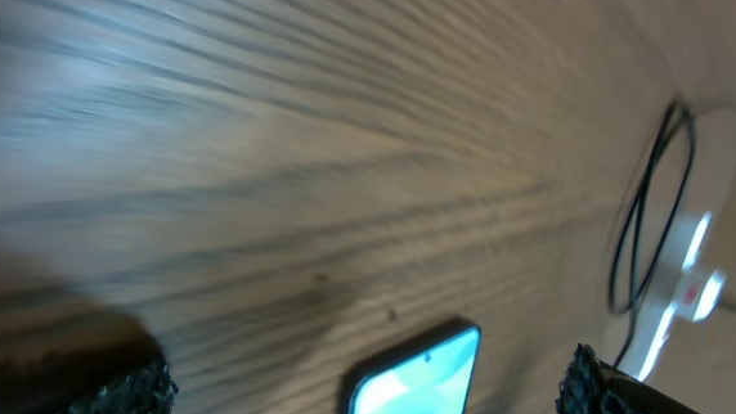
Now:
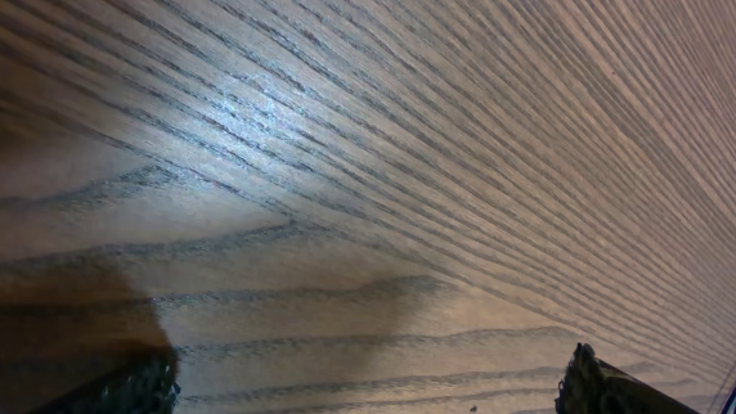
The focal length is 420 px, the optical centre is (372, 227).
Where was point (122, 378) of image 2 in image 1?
on the gripper
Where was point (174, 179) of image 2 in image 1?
out of view
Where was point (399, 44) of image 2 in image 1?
out of view
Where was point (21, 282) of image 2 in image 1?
out of view
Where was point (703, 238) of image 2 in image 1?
[587, 23]
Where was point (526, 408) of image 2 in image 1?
[403, 262]
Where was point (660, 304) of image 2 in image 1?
[548, 111]
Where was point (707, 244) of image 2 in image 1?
[592, 32]
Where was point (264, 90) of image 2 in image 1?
out of view
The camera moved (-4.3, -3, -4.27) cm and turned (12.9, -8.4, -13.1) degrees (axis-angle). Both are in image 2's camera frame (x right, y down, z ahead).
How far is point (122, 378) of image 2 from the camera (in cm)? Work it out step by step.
In image 1: it moves with the camera, so can't triangulate
Estimated depth: about 7.8 cm
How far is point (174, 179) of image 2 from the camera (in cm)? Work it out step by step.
In image 1: out of view, so can't triangulate
Estimated depth: about 9.0 cm
